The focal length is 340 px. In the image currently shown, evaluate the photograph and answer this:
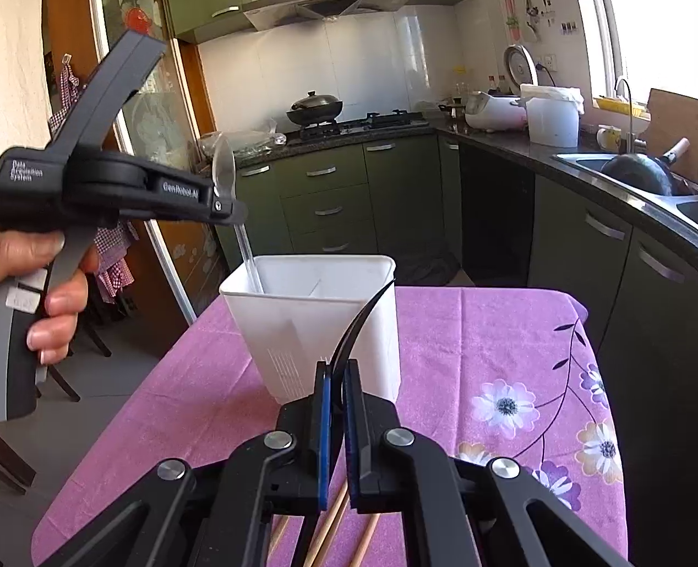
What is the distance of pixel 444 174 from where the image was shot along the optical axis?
1.679 metres

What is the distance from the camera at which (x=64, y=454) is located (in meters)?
1.028

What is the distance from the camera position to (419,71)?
74.66 inches

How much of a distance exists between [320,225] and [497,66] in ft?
4.602

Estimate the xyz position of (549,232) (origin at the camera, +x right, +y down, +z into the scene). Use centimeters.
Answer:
(57.8, -15.0, 85.0)

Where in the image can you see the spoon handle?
[246, 254]

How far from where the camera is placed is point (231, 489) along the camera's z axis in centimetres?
6.1

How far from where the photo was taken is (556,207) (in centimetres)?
78.2

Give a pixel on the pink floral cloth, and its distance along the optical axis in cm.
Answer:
(499,347), 37.6 cm

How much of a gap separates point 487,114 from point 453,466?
1.472 metres

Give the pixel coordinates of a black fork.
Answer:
(350,337)

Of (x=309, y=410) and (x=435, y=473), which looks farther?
(x=309, y=410)

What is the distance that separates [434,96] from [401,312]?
6.755ft

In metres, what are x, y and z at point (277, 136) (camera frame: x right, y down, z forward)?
(-0.376, -0.795, 1.686)

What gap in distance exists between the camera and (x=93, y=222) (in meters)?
0.131

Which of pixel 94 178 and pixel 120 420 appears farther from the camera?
pixel 120 420

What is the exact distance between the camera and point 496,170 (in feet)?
3.584

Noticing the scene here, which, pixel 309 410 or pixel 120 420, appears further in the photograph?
pixel 120 420

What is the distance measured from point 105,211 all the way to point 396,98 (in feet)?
7.340

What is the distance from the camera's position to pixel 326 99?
5.457ft
